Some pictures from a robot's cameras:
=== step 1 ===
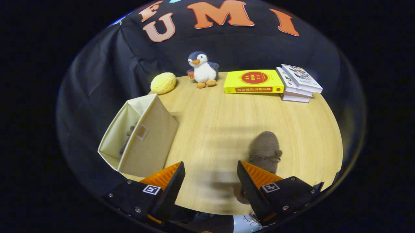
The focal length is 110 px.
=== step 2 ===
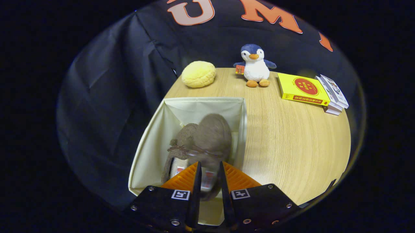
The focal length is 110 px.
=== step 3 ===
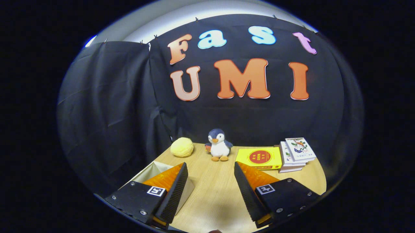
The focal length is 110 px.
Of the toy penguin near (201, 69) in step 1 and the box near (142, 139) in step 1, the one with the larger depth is the toy penguin.
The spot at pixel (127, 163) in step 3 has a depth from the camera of 0.739 m.
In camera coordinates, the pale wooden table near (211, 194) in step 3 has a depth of 0.388 m.
